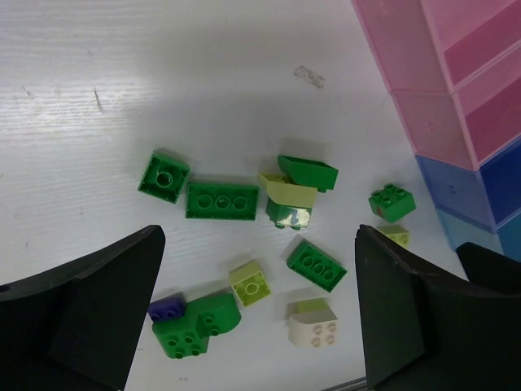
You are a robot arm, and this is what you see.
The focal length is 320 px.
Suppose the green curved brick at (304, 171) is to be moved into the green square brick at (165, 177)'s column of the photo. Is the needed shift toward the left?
yes
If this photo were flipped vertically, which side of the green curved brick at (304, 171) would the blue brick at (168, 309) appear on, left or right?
left
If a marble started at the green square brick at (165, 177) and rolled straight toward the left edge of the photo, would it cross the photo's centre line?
no
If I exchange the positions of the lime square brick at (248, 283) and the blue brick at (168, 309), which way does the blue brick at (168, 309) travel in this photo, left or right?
right
